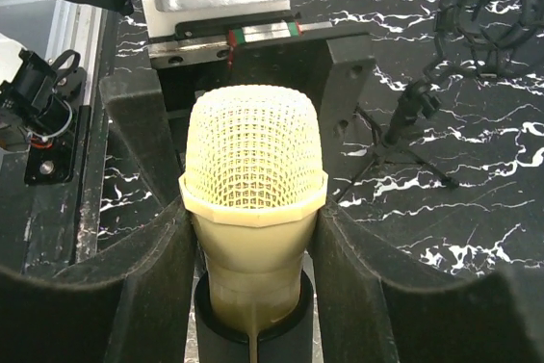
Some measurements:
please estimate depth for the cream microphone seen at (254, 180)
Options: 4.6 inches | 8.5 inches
4.6 inches
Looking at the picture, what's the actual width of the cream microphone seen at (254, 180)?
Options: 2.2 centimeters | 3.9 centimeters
3.9 centimeters
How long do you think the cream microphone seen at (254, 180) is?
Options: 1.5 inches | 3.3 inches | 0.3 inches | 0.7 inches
3.3 inches
